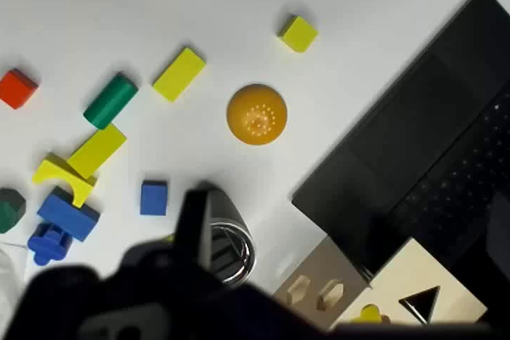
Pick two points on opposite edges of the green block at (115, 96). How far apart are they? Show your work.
Real size ~ 6.3 cm
Opposite edges: (92, 123), (129, 80)
Size in the image = sqrt((129 - 92)**2 + (123 - 80)**2) = 57 px
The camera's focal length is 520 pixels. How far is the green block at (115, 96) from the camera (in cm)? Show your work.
Distance = focal length * real size / size in the image = 520 * 6.3 / 57 = 57.5 cm
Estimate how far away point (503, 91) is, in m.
0.658
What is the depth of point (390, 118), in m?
0.645
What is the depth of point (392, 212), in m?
0.670
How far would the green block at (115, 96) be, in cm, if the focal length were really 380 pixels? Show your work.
Distance = focal length * real size / size in the image = 380 * 6.3 / 57 = 42.0 cm
